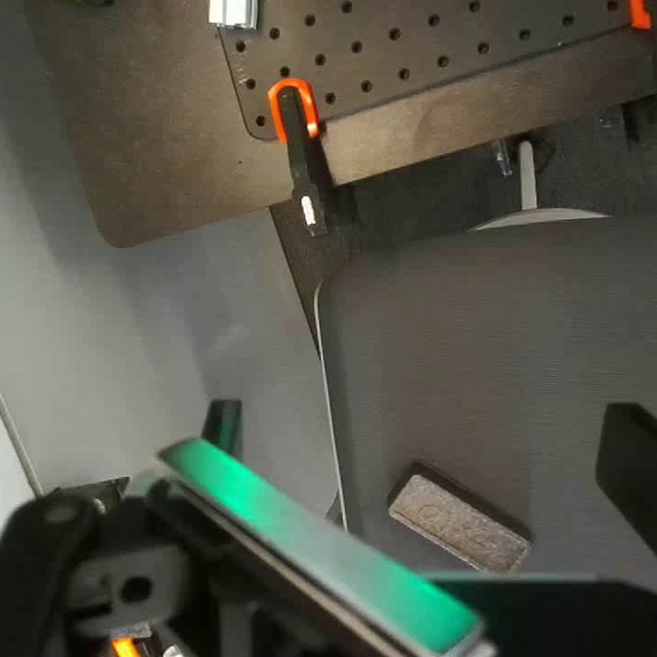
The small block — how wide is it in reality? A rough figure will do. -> 59mm
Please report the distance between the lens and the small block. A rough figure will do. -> 612mm
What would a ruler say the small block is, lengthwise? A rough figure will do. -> 133mm
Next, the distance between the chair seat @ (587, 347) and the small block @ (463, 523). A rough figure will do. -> 193mm
